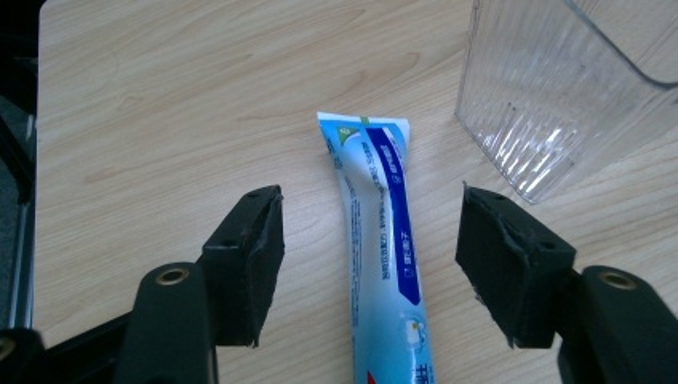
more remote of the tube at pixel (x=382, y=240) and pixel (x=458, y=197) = pixel (x=458, y=197)
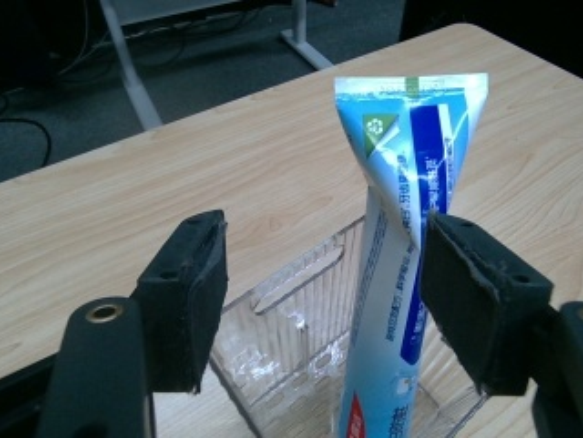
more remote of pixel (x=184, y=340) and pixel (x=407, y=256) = pixel (x=407, y=256)
